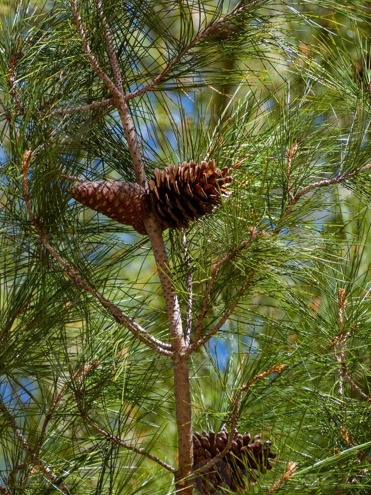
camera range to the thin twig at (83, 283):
0.99 m.
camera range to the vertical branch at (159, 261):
0.99 m.
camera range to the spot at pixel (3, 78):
1.00 m.
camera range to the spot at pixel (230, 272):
0.98 m.
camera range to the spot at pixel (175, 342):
0.99 m.
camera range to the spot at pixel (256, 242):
0.91 m.
